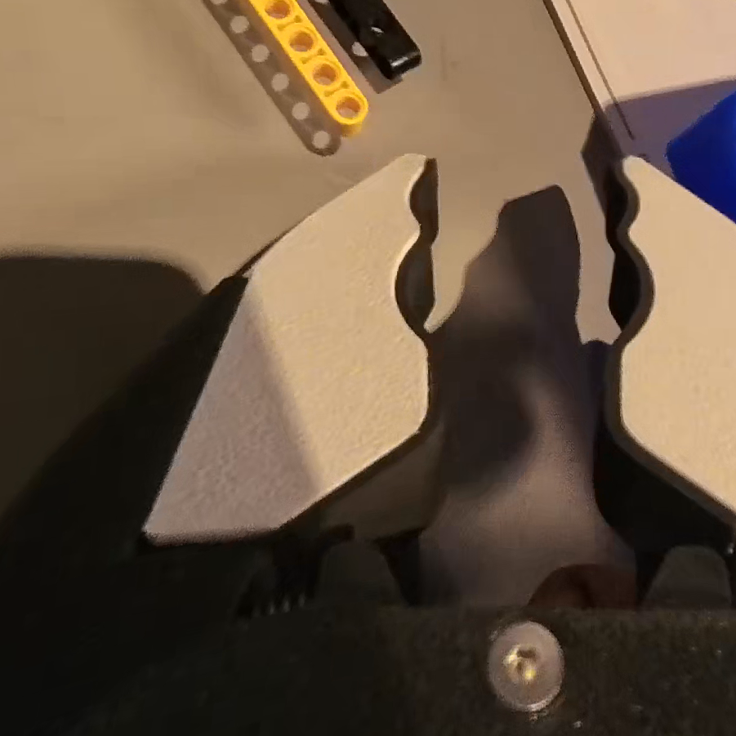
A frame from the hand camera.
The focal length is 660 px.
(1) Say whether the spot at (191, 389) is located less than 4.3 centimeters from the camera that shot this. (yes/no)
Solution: No
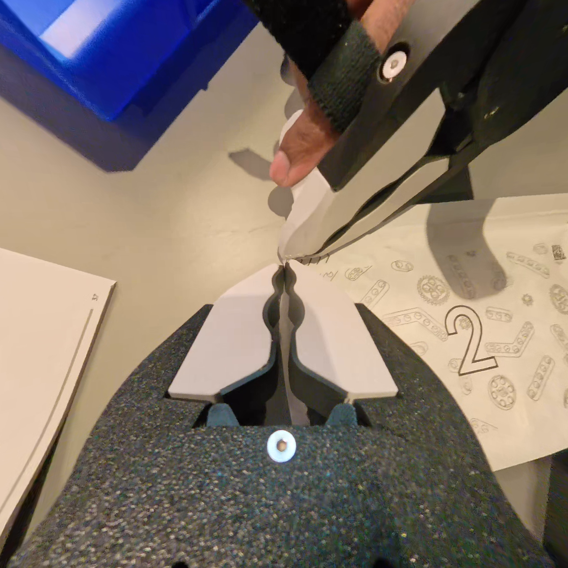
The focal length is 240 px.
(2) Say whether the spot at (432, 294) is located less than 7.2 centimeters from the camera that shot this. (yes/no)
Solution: No
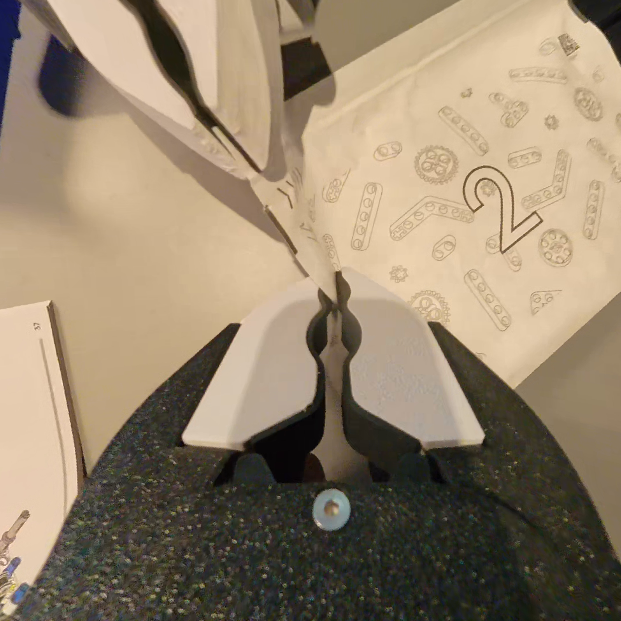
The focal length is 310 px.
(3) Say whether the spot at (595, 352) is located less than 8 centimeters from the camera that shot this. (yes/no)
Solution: No
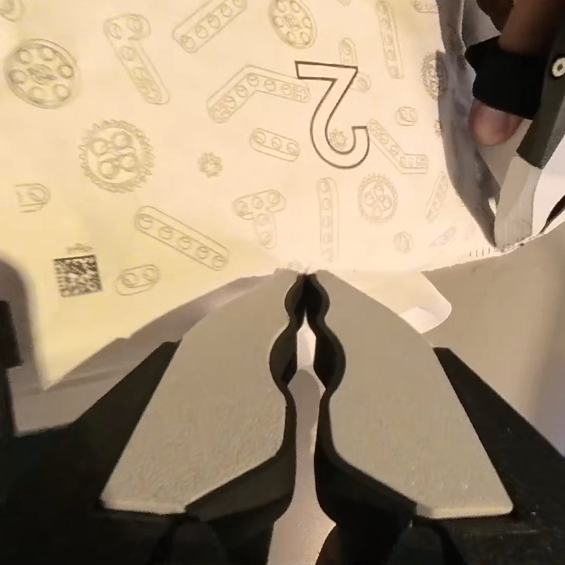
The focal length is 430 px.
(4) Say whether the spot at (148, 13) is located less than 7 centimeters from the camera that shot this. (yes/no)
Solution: No
